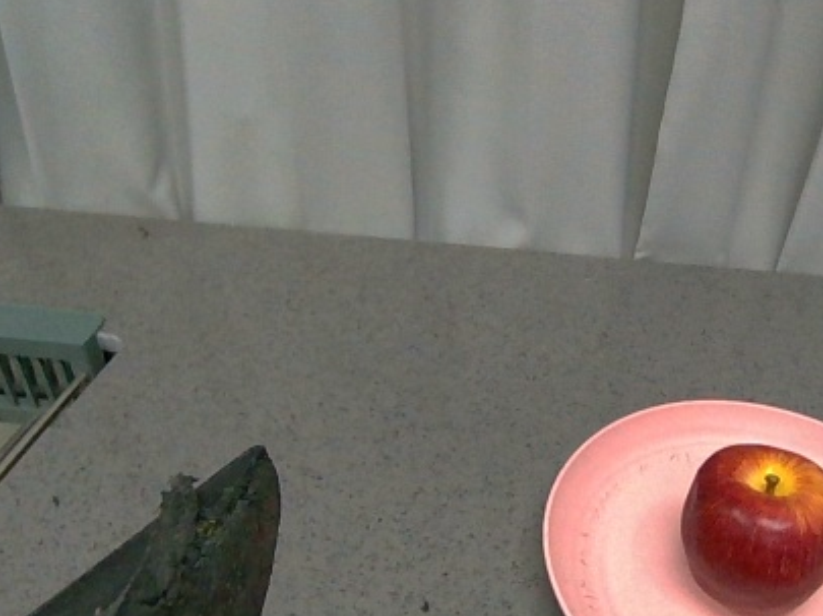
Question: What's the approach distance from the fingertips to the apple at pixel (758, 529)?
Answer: 194 millimetres

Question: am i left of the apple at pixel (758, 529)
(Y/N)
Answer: Y

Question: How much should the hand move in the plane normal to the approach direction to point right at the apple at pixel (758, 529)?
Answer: 93 millimetres right / 199 millimetres down

